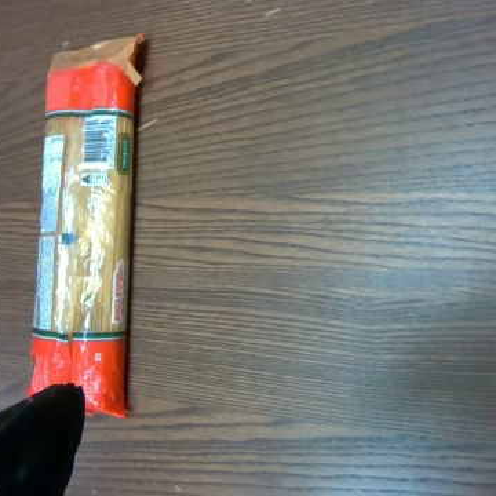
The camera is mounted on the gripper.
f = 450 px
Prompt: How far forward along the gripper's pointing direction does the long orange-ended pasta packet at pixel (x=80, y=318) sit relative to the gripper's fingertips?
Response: 22cm.

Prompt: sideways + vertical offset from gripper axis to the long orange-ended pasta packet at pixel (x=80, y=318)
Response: Left by 17cm, then down by 13cm.

